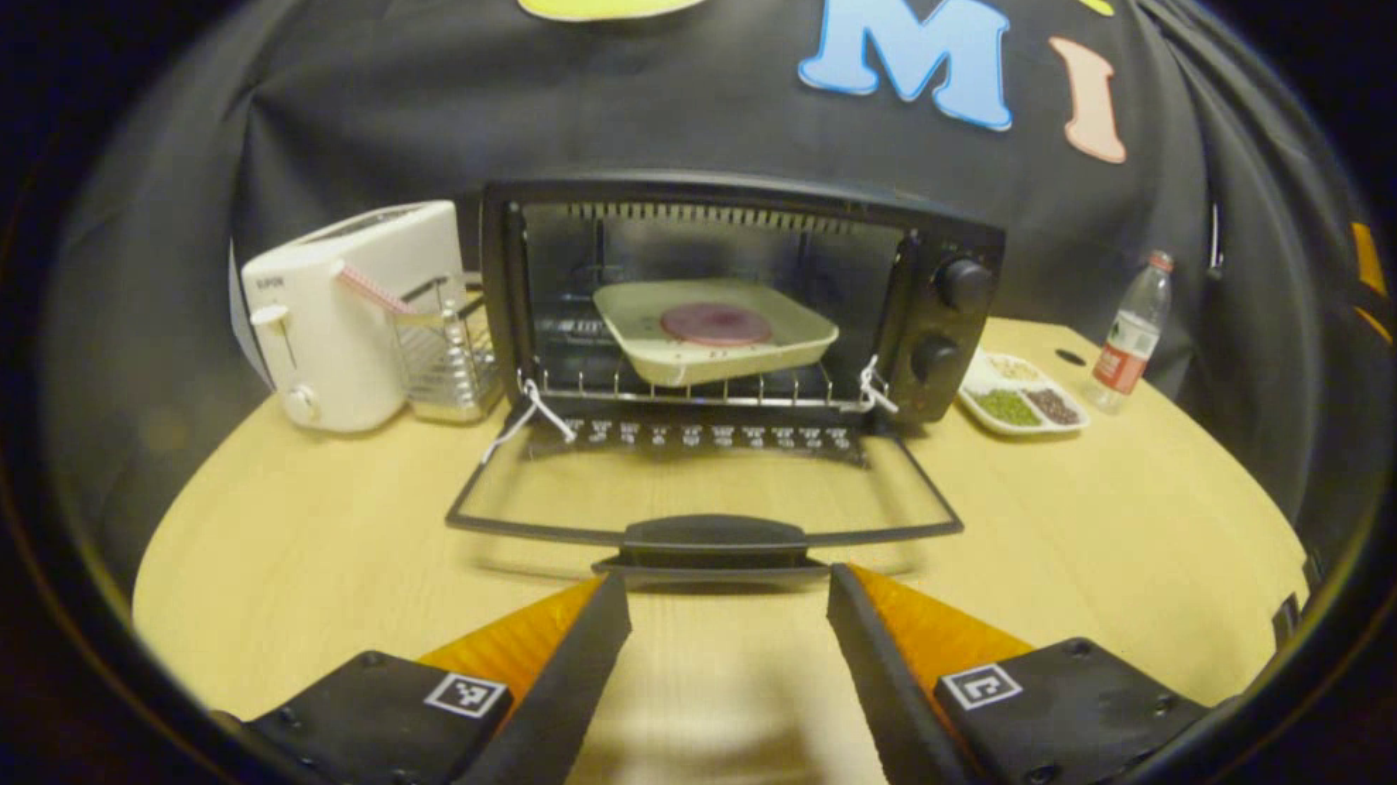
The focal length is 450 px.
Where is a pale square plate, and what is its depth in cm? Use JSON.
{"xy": [674, 367], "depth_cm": 27.0}
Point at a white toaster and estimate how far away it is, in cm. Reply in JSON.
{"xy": [341, 314], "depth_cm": 24.2}
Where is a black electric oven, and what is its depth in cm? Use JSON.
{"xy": [941, 285], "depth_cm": 27.5}
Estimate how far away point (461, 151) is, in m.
0.46
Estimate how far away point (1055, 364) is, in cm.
51.7
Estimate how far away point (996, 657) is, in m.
0.07
